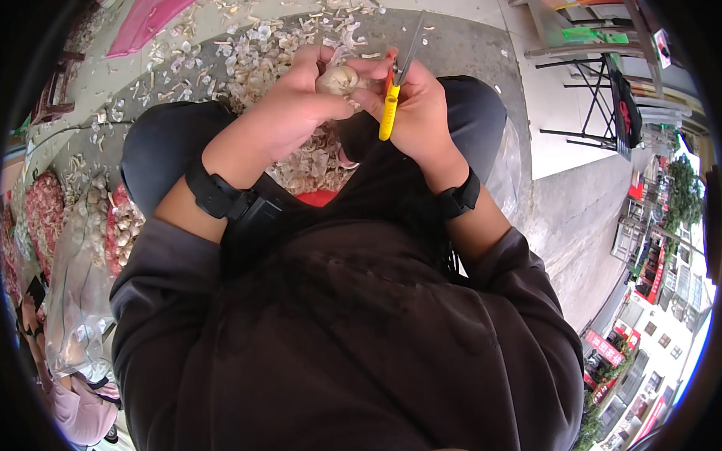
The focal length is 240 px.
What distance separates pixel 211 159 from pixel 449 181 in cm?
24.6

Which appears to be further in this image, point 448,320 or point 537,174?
point 537,174

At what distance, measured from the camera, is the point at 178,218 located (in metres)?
0.175

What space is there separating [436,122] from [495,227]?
152mm

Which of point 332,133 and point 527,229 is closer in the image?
point 332,133

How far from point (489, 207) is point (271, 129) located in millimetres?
260

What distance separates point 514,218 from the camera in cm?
101.2

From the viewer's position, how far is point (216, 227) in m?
0.211

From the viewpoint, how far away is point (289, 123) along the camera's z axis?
179 mm

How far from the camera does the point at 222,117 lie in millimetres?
258

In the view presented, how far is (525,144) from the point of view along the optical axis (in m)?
0.903

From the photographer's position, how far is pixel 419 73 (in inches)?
7.38

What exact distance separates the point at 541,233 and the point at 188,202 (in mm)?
1624

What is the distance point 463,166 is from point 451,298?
0.495ft

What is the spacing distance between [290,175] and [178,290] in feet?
1.692

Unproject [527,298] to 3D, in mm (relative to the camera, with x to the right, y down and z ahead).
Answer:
(178, 78, 199)

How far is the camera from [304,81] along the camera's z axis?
179mm

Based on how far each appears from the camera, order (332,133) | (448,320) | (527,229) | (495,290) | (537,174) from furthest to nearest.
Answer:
(527,229), (537,174), (332,133), (495,290), (448,320)

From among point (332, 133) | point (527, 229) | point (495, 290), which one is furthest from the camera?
point (527, 229)

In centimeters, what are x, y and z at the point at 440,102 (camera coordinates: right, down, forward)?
(7.8, -12.1, 20.2)

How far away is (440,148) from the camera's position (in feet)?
0.753

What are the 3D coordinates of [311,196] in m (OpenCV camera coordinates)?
(-0.146, -0.087, 0.690)
